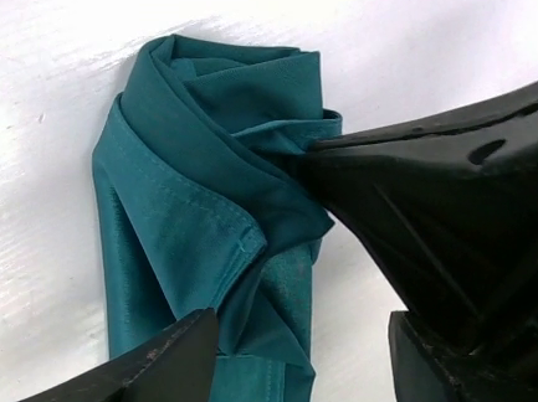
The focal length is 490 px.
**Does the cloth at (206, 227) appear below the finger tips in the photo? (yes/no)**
No.

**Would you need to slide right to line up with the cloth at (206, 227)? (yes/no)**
No.

